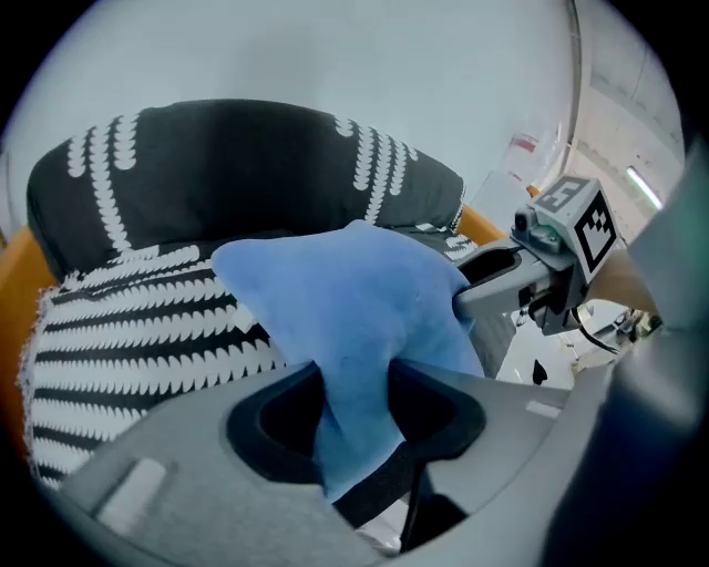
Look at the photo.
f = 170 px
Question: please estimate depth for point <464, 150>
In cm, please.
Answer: Estimated at 59.5 cm.

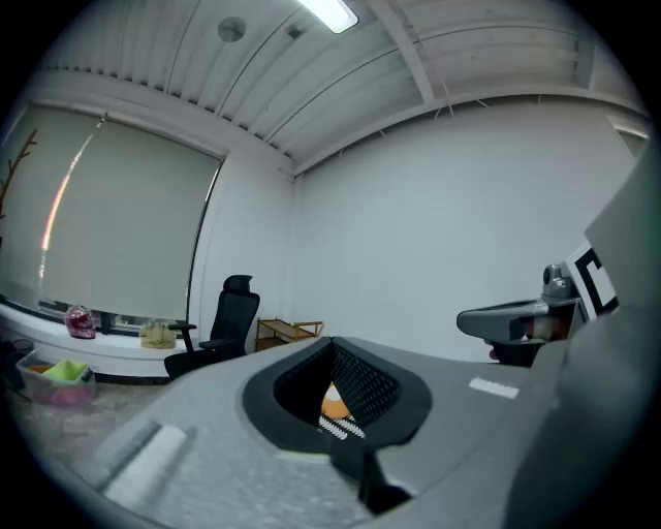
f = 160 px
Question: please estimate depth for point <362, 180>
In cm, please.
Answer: Estimated at 150.5 cm.

